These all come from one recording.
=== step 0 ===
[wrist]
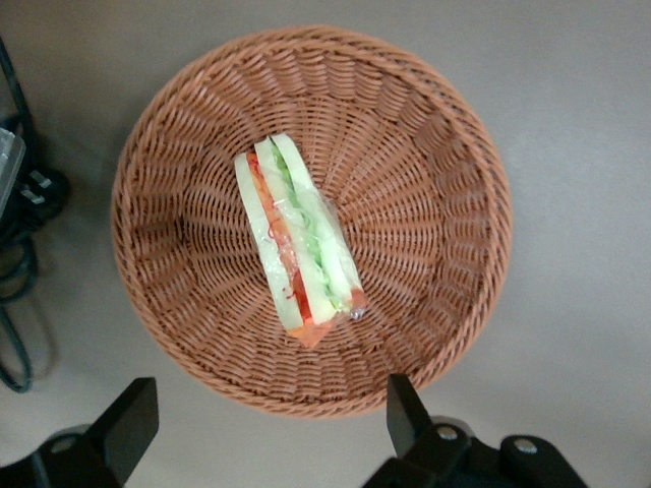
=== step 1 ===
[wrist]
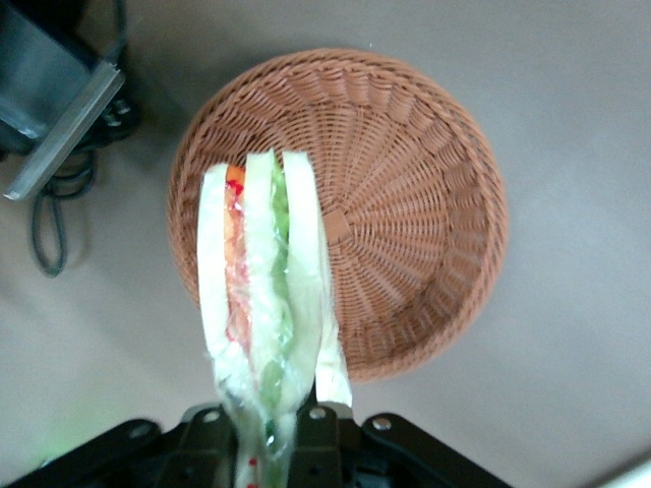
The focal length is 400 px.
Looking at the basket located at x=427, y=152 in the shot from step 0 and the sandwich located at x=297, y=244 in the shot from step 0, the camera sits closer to the sandwich.
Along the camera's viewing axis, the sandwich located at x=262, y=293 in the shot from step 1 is 13.0 centimetres out.
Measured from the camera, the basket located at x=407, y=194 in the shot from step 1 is 35.4 centimetres away.
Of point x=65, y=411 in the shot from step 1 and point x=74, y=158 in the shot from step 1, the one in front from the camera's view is point x=74, y=158 in the shot from step 1.
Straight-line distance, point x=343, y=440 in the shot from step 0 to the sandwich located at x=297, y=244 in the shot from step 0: 25.2 centimetres.
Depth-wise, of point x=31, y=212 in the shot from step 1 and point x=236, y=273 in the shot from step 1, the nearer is point x=236, y=273 in the shot from step 1.
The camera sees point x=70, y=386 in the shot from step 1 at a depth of 51.4 centimetres.
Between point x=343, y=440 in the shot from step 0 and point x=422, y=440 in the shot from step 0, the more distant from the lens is point x=343, y=440 in the shot from step 0.
